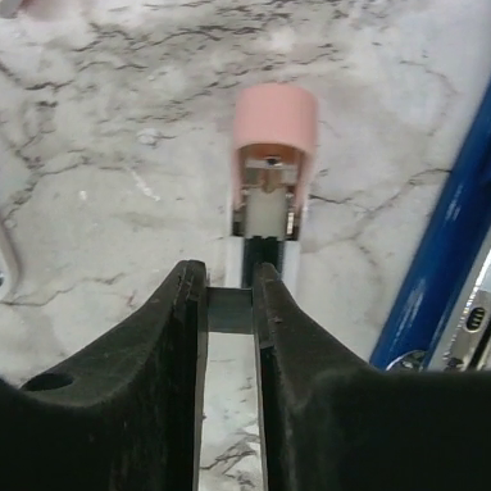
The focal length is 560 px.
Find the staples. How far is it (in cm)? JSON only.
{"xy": [228, 307], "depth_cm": 15.6}
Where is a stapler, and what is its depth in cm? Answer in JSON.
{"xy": [273, 150], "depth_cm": 13.6}
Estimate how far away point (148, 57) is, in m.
0.195
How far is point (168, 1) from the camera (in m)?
0.189
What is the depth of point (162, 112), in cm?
20.1
